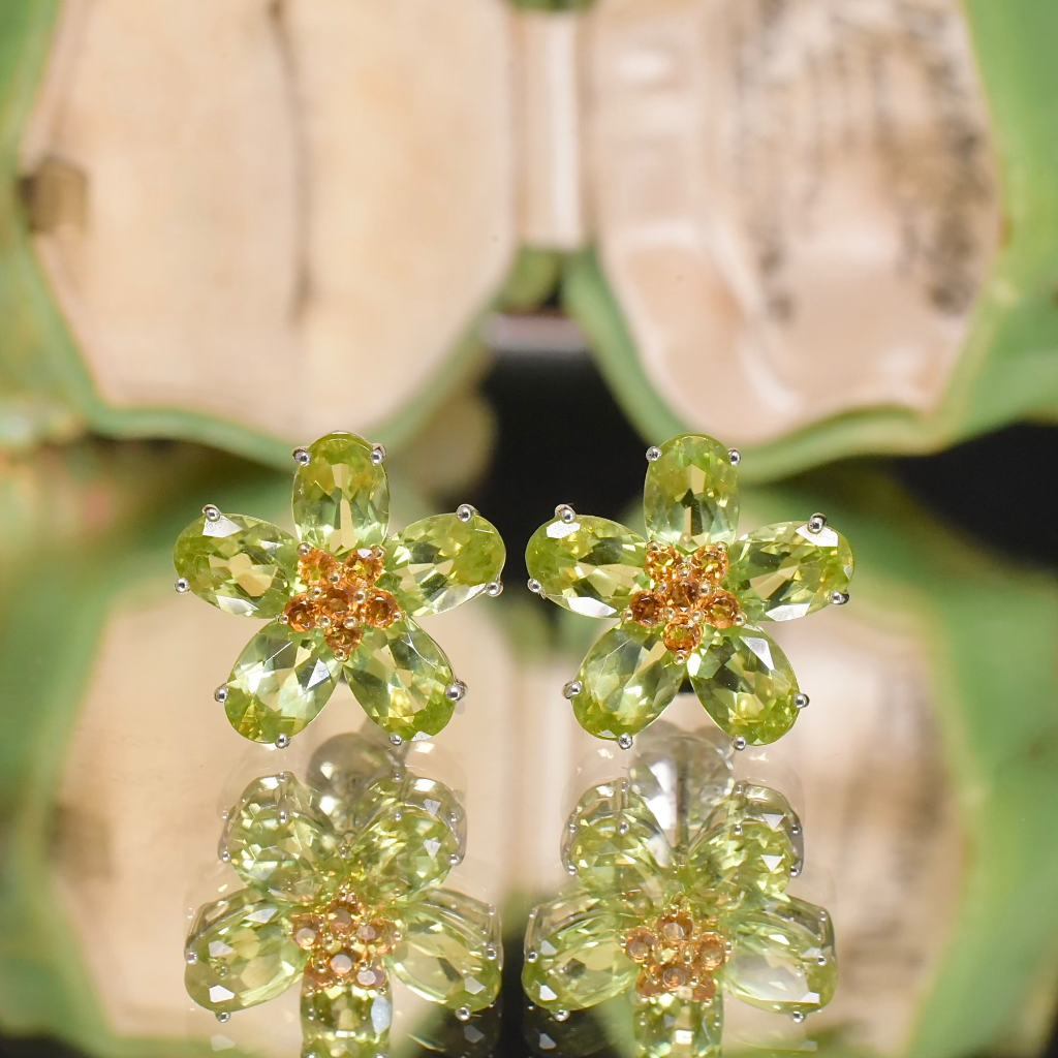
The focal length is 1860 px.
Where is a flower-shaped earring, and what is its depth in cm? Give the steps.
Position in the image: (688, 599)
Endpoints: (529, 586), (843, 602)
Apparent size = sqrt((843 - 529)**2 + (602 - 586)**2) = 314 px
True size ~ 2.1 cm
Distance from the camera = focal length * true size / apparent size = 1860 * 2.1 / 314 = 12.4 cm
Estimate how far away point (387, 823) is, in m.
0.12
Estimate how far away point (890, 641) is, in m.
0.14
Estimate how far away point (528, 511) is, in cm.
15.6
